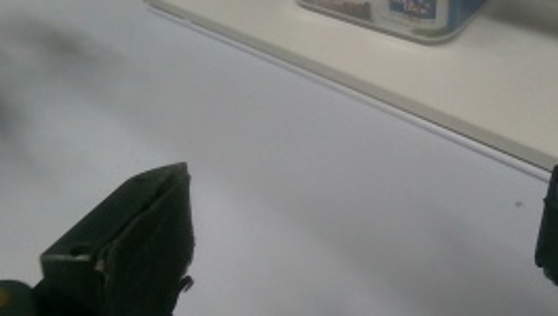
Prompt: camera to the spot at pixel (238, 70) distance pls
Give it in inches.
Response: Depth: 11.4 in.

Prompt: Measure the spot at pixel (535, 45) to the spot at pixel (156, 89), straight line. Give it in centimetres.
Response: Around 21.8 cm, point to point.

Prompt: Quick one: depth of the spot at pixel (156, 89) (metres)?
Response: Its depth is about 0.293 m.

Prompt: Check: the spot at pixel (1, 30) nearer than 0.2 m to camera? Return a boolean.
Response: False

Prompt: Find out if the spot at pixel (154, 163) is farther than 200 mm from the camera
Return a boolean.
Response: True

